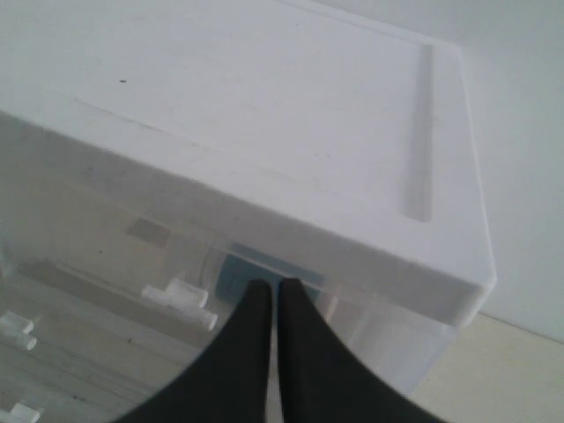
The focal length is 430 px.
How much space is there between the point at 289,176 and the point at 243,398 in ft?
0.263

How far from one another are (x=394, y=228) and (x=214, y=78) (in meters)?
0.106

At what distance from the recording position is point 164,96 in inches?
6.53

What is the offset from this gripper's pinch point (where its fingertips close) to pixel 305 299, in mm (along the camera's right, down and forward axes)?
(6, -7, -18)

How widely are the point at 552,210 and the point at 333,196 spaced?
305 mm

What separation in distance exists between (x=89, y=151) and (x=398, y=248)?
93 mm

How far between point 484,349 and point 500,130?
20.4 cm

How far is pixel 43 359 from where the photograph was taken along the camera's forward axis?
232 mm

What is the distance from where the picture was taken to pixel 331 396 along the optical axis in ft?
0.216

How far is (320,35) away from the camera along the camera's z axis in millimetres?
266

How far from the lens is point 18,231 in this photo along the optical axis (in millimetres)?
183

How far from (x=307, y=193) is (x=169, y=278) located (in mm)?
74

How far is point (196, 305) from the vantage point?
157 mm

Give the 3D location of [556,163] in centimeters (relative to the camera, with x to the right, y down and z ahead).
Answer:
(21.1, -2.2, 33.5)

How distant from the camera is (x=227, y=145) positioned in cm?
14.7

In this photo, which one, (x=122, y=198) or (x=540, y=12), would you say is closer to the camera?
(x=122, y=198)

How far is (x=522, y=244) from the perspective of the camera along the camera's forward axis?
38.1 cm

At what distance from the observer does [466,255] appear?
0.123 meters

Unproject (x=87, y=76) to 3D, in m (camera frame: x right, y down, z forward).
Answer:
(-0.073, -0.044, 0.166)

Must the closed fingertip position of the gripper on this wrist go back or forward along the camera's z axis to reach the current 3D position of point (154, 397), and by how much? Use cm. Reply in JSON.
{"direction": "back", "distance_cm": 5.5}

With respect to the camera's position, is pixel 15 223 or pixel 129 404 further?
pixel 129 404

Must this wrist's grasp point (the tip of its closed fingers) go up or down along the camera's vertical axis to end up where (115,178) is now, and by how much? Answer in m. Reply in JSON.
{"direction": "up", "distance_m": 0.036}

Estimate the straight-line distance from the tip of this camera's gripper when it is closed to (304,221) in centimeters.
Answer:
2.5

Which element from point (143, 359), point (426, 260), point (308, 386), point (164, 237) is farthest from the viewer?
point (143, 359)

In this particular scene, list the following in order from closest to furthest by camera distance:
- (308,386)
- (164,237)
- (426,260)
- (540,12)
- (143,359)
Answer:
(308,386) < (426,260) < (164,237) < (143,359) < (540,12)

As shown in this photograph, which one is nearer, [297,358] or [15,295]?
[297,358]

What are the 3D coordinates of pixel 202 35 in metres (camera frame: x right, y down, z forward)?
(-0.040, -0.081, 0.224)
